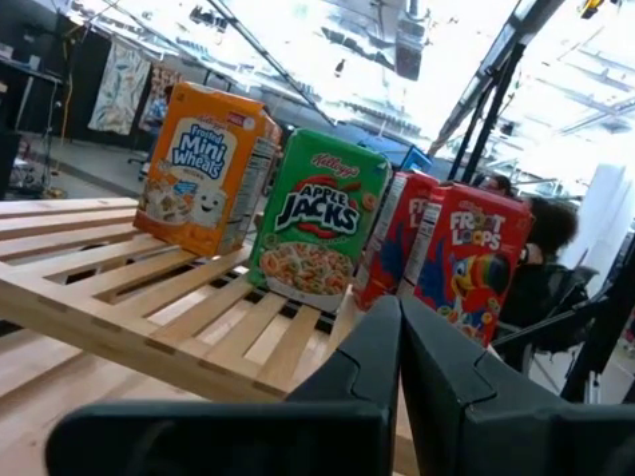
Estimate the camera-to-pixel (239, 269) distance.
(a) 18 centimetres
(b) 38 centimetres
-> b
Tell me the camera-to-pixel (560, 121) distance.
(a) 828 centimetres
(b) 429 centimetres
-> b
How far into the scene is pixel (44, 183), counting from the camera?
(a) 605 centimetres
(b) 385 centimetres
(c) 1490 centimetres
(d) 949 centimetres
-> b
